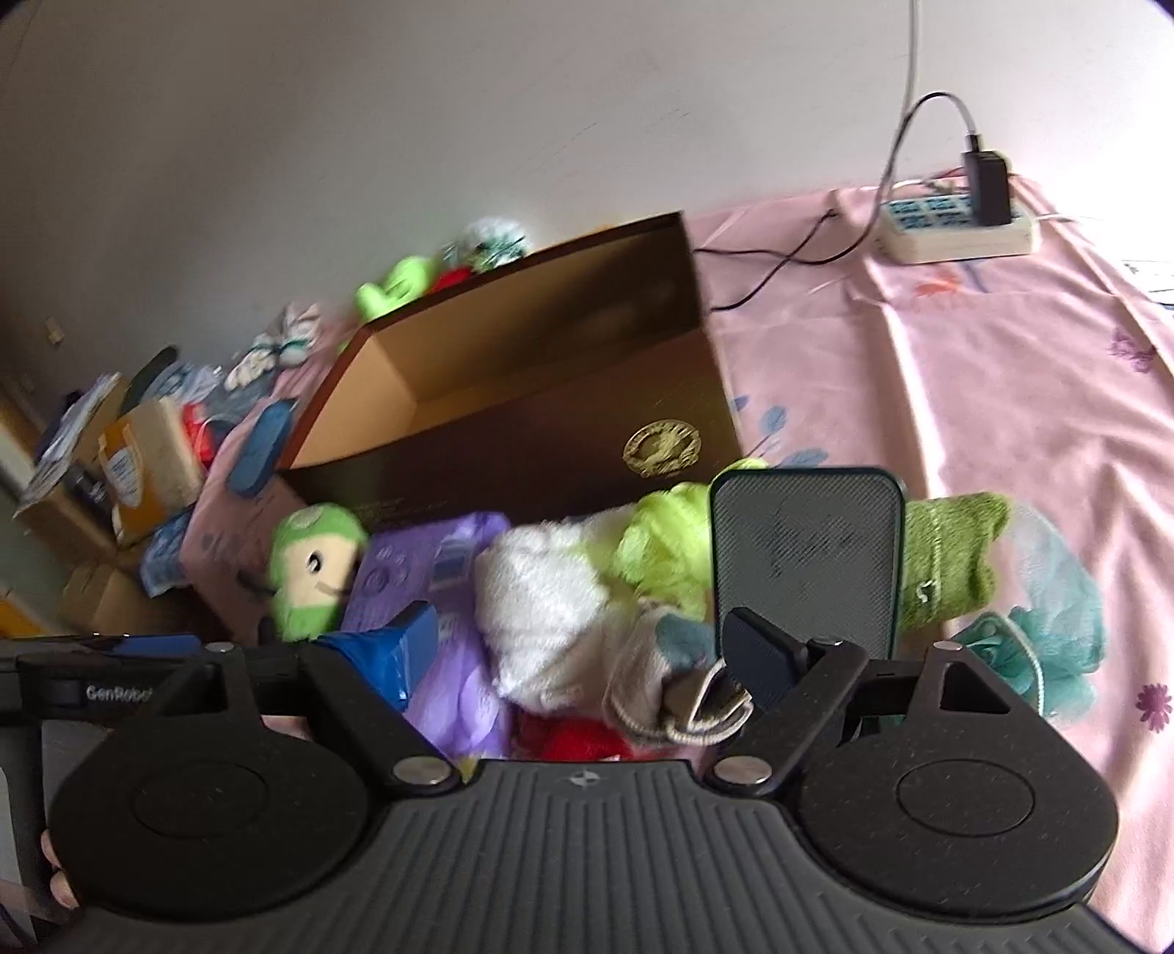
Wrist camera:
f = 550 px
Prompt: Measure the gold emblem @ (662, 448) to the yellow-green cloth @ (947, 581), straight line.
Response: 165 millimetres

Prompt: Tell me how far into the scene the yellow-green cloth @ (947, 581) sits, measured from the camera.
Response: 203 millimetres

Prompt: Let me know the depth of the gold emblem @ (662, 448).
Response: 297 millimetres

Prompt: What gripper opening do I need for the gold emblem @ (662, 448)?
Response: 43 millimetres

